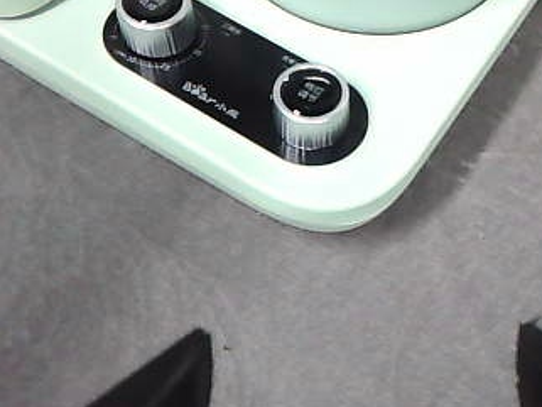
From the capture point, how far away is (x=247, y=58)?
35.1 centimetres

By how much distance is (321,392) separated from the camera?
335 millimetres

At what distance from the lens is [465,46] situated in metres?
0.36

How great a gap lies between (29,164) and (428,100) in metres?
0.20

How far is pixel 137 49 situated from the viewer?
35.1 centimetres

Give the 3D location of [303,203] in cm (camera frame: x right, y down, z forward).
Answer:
(1.3, 0.0, 31.9)

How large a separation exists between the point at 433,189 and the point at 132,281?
6.01 inches

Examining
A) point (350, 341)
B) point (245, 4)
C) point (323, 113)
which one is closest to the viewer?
point (323, 113)

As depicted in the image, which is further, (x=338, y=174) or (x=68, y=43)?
(x=68, y=43)

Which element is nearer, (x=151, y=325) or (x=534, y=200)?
(x=151, y=325)

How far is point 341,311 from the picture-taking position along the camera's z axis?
0.35 meters

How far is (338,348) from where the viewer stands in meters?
0.34

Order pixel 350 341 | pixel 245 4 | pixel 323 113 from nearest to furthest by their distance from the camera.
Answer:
pixel 323 113, pixel 350 341, pixel 245 4

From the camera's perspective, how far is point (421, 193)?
38.2cm

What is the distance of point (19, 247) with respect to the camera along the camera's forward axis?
1.222 feet

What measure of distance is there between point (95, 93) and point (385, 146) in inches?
5.20

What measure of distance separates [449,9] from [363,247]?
0.402ft

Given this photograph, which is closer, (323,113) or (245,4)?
(323,113)

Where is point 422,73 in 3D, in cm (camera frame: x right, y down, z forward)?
(7.1, -6.1, 34.9)

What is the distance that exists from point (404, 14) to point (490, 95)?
0.09 metres

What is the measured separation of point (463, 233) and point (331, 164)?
0.09 m

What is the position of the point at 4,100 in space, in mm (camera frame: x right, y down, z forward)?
(-137, -54, 414)

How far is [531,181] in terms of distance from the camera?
0.38 meters
